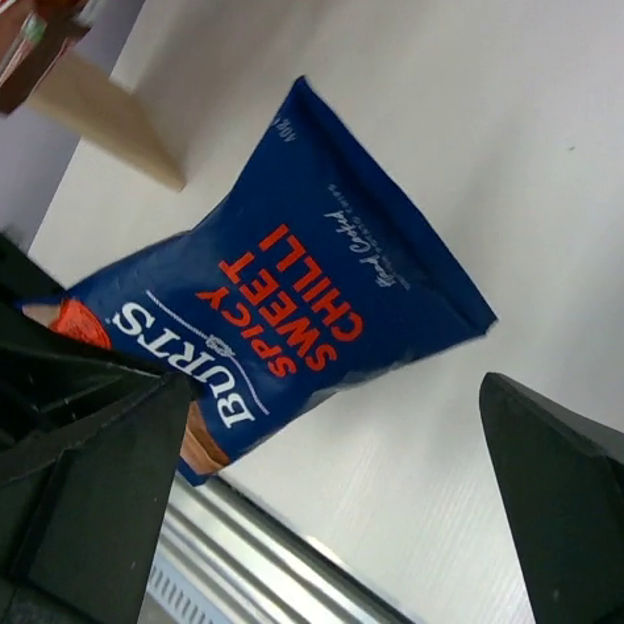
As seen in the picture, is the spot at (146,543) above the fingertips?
No.

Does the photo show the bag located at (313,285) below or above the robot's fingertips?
In the photo, the bag located at (313,285) is above the robot's fingertips.

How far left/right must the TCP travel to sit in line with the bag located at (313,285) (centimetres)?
Maybe 0.7 centimeters left.

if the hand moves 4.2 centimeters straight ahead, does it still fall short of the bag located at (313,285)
Yes

